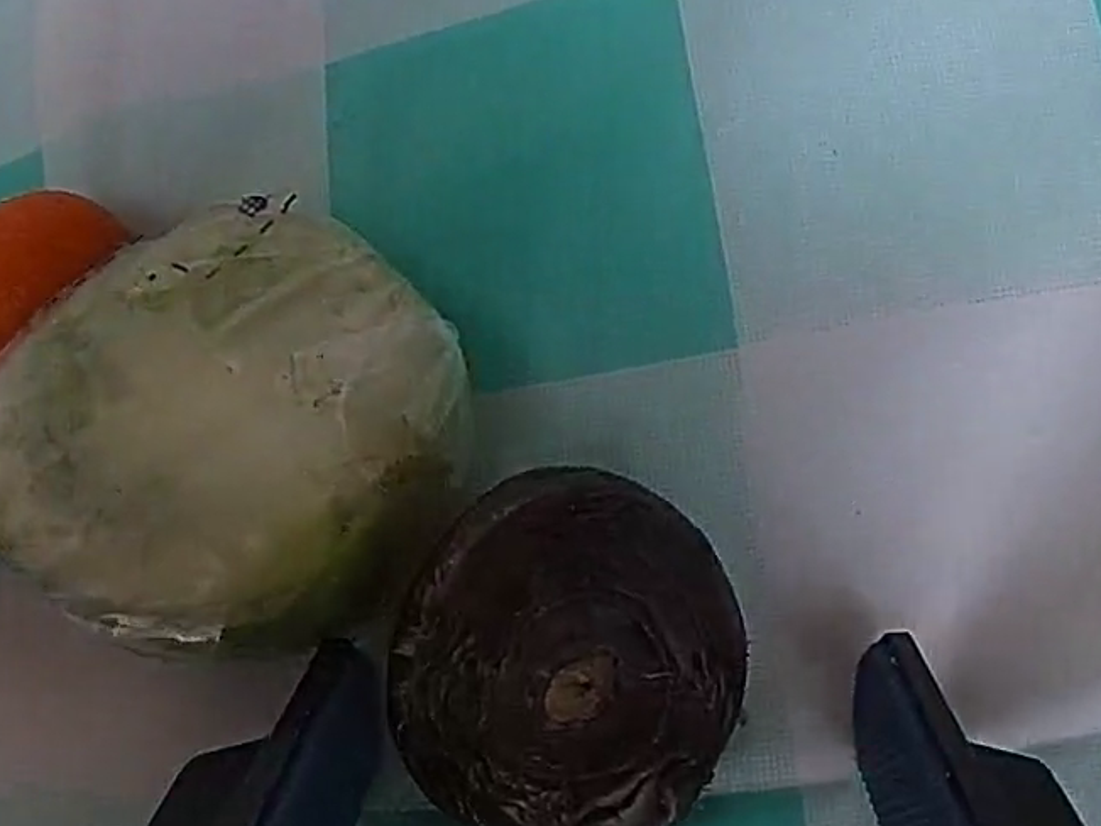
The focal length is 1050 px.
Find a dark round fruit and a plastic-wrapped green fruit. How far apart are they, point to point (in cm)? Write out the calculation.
Dark round fruit: pixel (565, 655), depth ≈ 10.4 cm
Plastic-wrapped green fruit: pixel (217, 435), depth ≈ 11.0 cm
Offset across the image ≈ 4.5 cm
Depth offset = 11.0 - 10.4 = 0.6 cm
Straight-line distance = √(offset across the image² + depth offset²) = √(4.5² + 0.6²) = 4.5 cm
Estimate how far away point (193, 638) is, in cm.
10.5
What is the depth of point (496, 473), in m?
0.139
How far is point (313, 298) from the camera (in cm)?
12.0
